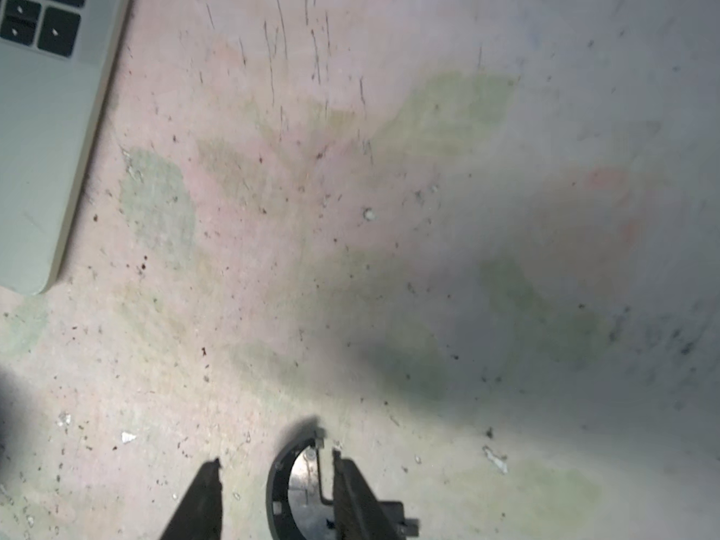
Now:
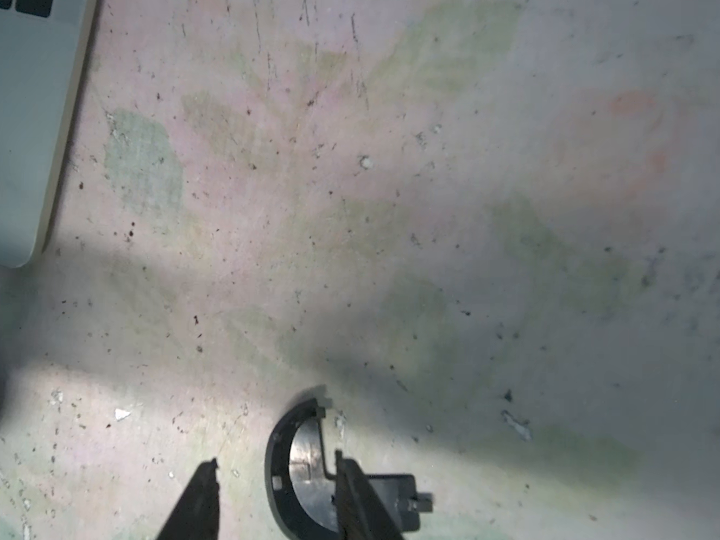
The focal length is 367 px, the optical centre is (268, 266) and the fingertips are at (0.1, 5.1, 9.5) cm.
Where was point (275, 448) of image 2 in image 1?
[276, 476]
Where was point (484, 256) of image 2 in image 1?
[472, 306]
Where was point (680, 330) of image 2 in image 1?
[640, 380]
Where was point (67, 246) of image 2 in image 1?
[79, 275]
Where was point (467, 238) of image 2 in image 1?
[458, 289]
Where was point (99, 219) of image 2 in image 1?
[112, 251]
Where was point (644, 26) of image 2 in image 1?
[619, 111]
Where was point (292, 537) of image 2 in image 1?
out of view
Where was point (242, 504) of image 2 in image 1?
[242, 526]
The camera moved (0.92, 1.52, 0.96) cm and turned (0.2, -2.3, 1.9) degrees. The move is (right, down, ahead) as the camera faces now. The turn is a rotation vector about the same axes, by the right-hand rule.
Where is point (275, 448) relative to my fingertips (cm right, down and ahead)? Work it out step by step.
In image 1: (276, 476)
Lens distortion: small, but non-square pixels can throw off triangulation
Depth ≈ 13.8 cm
Right of the camera ≈ 0.3 cm
Down from the camera ≈ 6.4 cm
From the fingertips = (right, down, depth) - fingertips = (0.3, 6.4, 13.8) - (0.1, 5.1, 9.5) = (0.2, 1.3, 4.3) cm
Is that point where the fingertips would close? no
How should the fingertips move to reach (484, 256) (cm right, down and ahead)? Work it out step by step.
In image 1: (472, 306)
Lens distortion: small, but non-square pixels can throw off triangulation
Depth ≈ 12.5 cm
Right of the camera = (x - centre x) * depth / focal length = (484 - 268) * 12.5 / 367 = 7.4 cm
Down from the camera = (y - centre y) * depth / focal length = (256 - 266) * 12.5 / 367 = -0.3 cm
From the fingertips = (right, down, depth) - fingertips = (7.4, -0.3, 12.5) - (0.1, 5.1, 9.5) = (7.3, -5.4, 3.0) cm
Is that point where the fingertips would close? no
